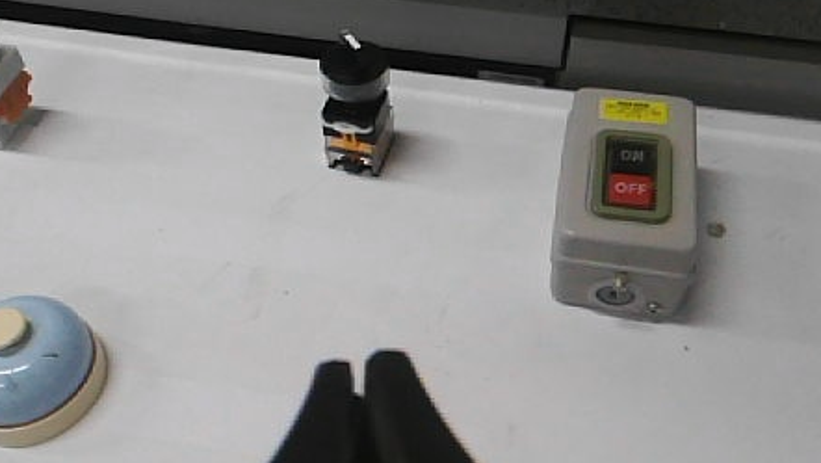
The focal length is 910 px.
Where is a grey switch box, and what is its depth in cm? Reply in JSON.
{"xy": [626, 216], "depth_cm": 38.8}
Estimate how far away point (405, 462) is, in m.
0.086
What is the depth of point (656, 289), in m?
0.396
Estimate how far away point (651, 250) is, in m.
0.381
